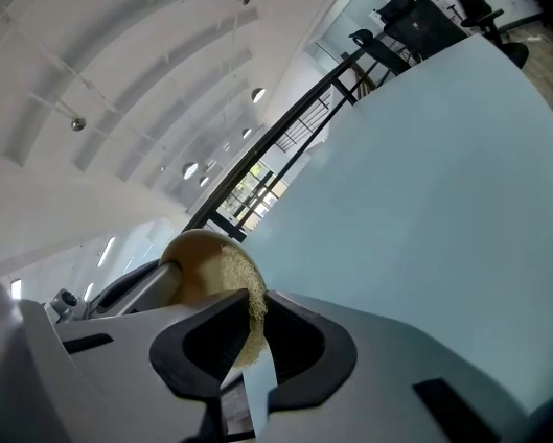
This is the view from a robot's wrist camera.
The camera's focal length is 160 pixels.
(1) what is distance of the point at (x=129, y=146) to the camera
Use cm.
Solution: ~268.9 cm.
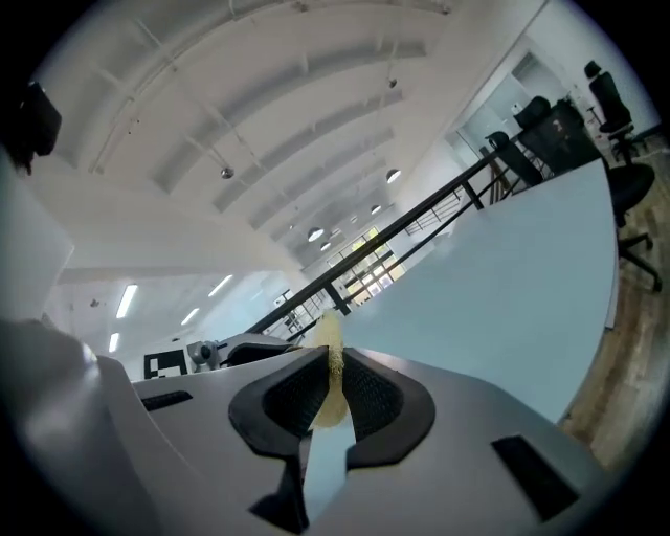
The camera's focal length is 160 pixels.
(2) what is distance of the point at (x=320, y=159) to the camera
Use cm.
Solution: ~394.5 cm.
